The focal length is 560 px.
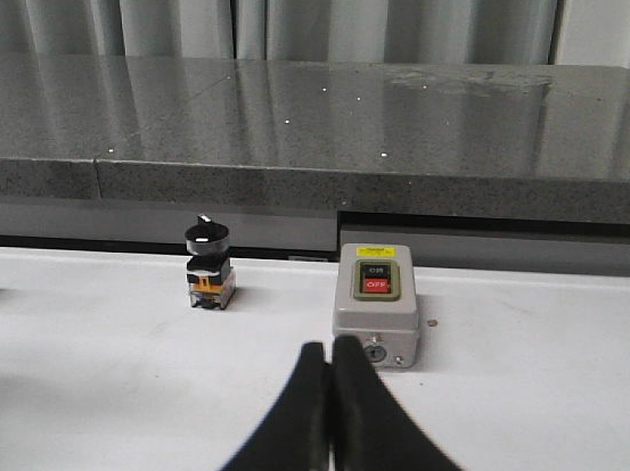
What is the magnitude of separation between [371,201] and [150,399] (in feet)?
0.801

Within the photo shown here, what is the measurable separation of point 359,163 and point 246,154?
0.358 ft

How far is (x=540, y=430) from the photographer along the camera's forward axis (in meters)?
0.346

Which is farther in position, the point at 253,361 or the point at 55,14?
the point at 55,14

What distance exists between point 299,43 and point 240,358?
32.64 inches

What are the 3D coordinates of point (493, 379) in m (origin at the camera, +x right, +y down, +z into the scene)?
(0.123, 0.099, 0.387)

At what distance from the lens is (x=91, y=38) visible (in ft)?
3.741

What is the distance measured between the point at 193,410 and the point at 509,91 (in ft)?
2.137

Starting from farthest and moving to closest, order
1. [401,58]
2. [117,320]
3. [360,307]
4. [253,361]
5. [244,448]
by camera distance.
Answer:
[401,58], [117,320], [253,361], [360,307], [244,448]

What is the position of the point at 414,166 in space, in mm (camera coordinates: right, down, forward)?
(89, -62, 503)

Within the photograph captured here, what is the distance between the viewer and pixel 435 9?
1077mm

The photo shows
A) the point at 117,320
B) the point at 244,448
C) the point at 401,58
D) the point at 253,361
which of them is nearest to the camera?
the point at 244,448

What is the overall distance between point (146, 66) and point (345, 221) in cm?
62.8

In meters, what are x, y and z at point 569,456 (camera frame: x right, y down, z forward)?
(0.148, 0.129, 0.327)

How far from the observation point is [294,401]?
0.087 metres

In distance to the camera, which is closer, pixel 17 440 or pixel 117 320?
pixel 17 440

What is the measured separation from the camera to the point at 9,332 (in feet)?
1.449

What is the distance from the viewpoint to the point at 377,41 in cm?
107.2

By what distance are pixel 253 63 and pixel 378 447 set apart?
1034 mm

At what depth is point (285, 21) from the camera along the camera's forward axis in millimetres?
1062

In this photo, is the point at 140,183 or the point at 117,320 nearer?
the point at 117,320

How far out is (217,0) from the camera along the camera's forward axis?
3.409 ft

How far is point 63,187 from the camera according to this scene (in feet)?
1.731
